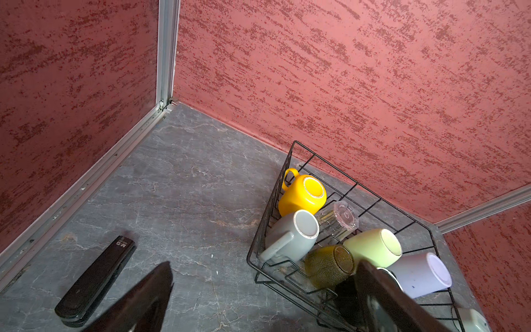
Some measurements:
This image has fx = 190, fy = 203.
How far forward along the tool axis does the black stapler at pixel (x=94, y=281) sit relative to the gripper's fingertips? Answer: 9.0 cm
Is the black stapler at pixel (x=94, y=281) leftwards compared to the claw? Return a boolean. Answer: True
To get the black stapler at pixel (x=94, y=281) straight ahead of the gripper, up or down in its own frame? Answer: Down
